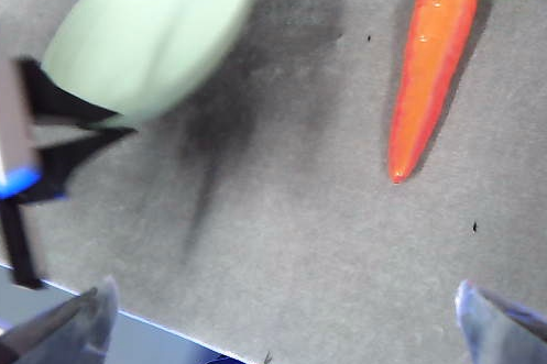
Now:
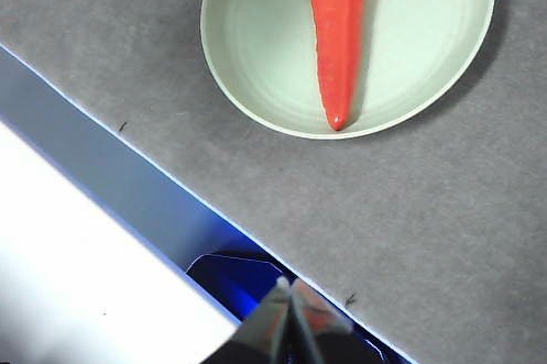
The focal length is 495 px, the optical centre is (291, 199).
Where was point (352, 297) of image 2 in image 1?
[268, 356]
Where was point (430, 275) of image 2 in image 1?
[326, 312]
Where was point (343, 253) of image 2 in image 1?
[251, 318]
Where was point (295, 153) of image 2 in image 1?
[191, 244]
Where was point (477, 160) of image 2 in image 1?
[335, 199]
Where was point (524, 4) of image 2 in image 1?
[335, 63]
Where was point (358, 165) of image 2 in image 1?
[243, 237]
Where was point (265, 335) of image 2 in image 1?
on the gripper
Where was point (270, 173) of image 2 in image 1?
[174, 268]
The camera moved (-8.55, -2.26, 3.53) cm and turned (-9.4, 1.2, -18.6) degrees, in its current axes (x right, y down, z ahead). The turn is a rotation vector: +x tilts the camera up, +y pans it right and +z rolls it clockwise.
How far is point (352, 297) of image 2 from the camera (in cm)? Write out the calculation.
Match in image 1: (268, 356)
Lens distortion: small
Corrected for the turn = (268, 356) rotated by (9.4, -1.2, 18.6) degrees = (224, 255)
Shift in x = 224 - 352 = -128 px
Pixels from centre = 224 - 291 = -67 px
Depth = (focal length * move right - pixels from centre * move ahead) / shift = (495 * (-8.55) - (-67) * 3.53) / (-128) = (-4232.25 - (-236.51)) / (-128) = -3995.74 / (-128) = 31.2 cm
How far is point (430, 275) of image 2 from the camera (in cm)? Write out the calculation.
Match in image 1: (326, 312)
Lens distortion: small
Corrected for the turn = (326, 312) rotated by (9.4, -1.2, 18.6) degrees = (291, 234)
Shift in x = 291 - 430 = -139 px
Pixels from centre = 291 - 291 = 0 px
Depth = (focal length * move right - pixels from centre * move ahead) / shift = (495 * (-8.55) - 0 * 3.53) / (-139) = (-4232.25 - 0) / (-139) = -4232.25 / (-139) = 30.4 cm
